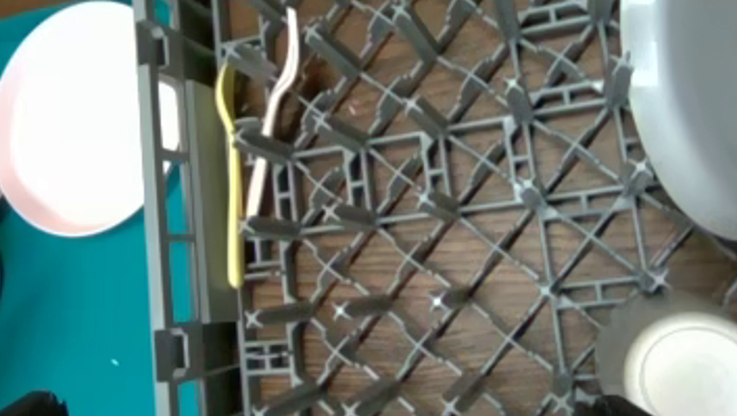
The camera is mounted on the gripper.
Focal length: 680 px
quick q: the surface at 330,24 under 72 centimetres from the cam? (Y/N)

Y

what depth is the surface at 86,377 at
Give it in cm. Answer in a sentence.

It's about 50.9 centimetres away.

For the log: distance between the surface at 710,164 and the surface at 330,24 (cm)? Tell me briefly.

Roughly 25.2 centimetres.

